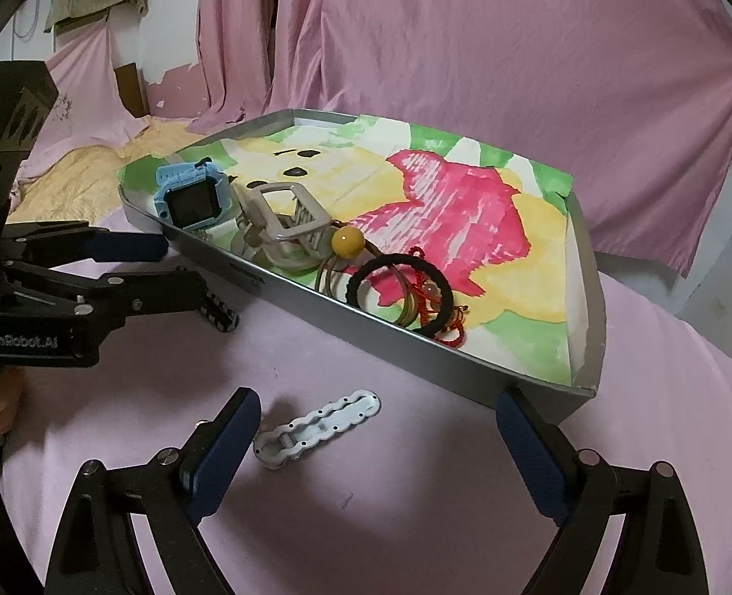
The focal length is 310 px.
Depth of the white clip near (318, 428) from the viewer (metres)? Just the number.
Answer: 0.120
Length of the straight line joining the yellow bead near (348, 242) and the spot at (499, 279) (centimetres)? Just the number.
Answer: 9.9
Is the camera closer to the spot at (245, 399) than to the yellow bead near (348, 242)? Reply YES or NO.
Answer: YES
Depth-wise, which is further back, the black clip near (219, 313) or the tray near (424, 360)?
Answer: black clip
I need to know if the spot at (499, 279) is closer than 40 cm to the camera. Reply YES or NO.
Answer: YES
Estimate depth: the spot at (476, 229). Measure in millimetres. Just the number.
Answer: 226
